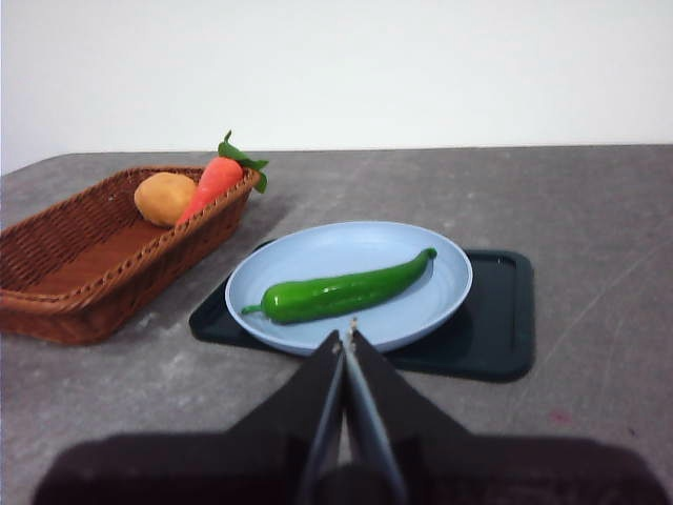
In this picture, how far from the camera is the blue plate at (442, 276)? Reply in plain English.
From the lens, the blue plate at (442, 276) is about 40.2 cm away.
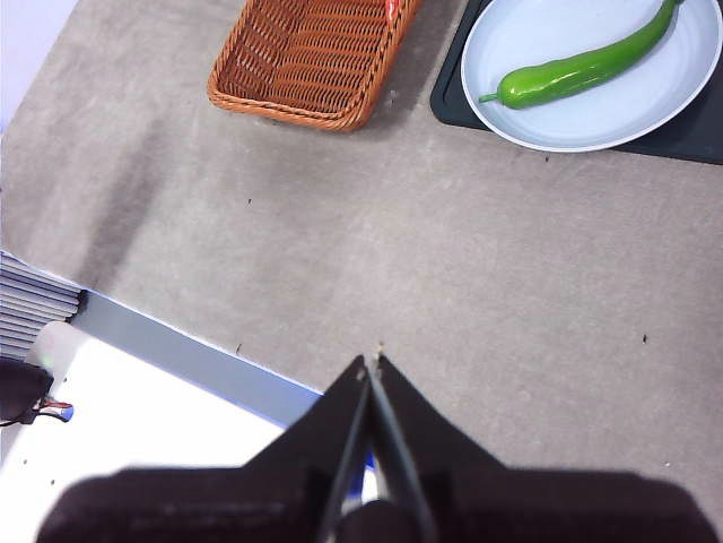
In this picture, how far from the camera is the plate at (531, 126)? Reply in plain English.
From the lens, the plate at (531, 126) is about 43.9 cm away.
